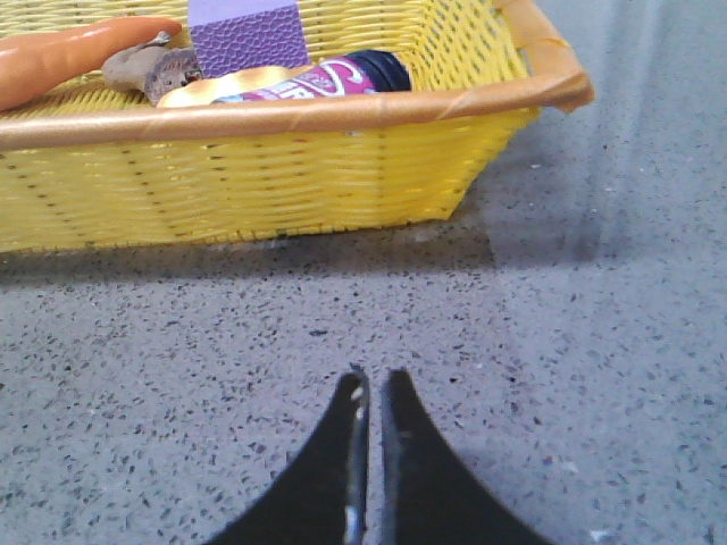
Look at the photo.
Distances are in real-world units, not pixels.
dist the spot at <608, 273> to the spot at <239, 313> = 14 cm.
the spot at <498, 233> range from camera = 23 cm.
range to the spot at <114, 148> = 18 cm.
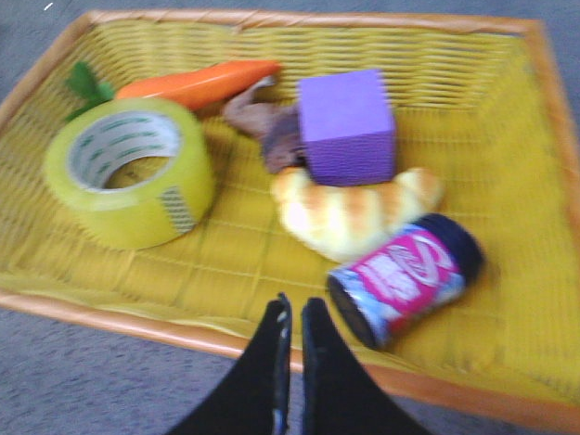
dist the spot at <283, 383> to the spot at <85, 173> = 30 cm.
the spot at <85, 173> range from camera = 34 cm.
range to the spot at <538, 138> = 28 cm.
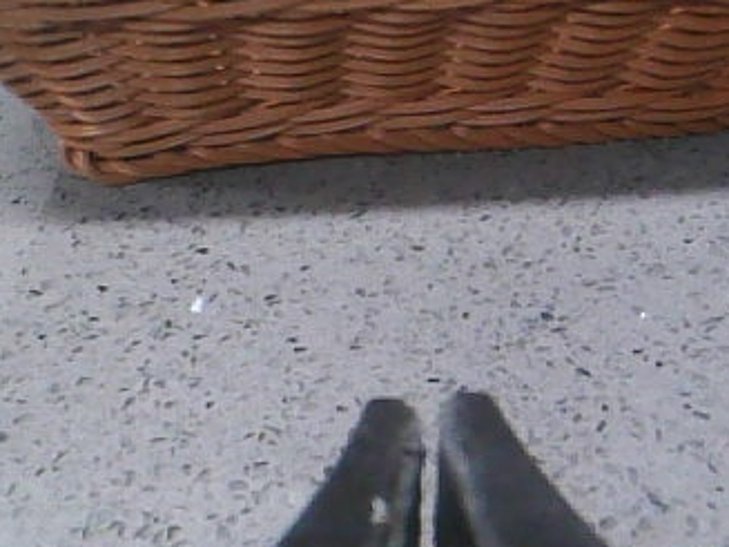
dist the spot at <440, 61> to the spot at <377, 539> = 16 cm.
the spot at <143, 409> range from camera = 20 cm.
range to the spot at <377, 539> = 8 cm.
